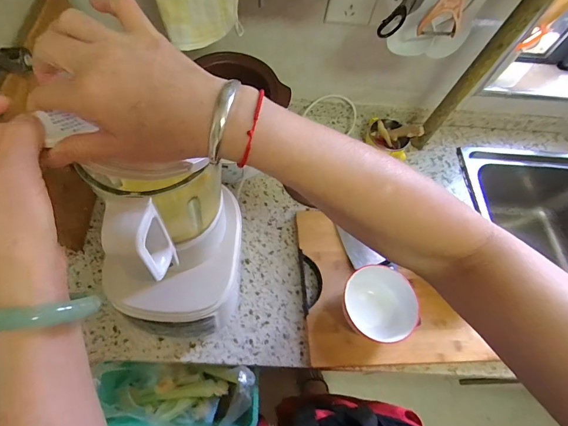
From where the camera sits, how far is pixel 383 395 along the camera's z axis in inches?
51.81

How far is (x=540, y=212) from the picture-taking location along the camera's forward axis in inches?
40.22

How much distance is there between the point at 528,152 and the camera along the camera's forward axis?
36.62 inches

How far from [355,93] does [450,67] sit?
0.206 m

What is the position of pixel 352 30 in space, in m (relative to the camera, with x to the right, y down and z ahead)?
(0.138, -0.371, 0.682)

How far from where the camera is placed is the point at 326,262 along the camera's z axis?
67.6 cm

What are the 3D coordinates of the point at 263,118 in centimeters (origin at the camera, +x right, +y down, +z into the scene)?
(-1.4, -6.1, 21.3)

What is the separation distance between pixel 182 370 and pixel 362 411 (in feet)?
1.173

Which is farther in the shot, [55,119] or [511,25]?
[511,25]

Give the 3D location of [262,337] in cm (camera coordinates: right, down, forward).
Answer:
(-4.2, 22.2, 63.5)

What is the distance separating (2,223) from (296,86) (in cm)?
70.8

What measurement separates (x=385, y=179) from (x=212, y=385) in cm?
57.0

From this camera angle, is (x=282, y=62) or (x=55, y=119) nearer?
(x=55, y=119)

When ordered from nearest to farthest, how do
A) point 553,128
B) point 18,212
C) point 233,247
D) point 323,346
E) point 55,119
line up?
point 18,212, point 55,119, point 233,247, point 323,346, point 553,128

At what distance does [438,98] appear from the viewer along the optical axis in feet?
2.707

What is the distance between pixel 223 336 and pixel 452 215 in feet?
1.569

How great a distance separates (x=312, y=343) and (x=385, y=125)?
51.9cm

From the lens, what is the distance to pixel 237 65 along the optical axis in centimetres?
62.5

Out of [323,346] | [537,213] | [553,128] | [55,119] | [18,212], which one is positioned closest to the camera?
[18,212]

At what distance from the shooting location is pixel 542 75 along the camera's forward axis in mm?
849

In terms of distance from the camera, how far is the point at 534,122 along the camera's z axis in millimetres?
895

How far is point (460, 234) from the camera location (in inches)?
10.27

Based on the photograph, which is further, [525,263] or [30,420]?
[525,263]
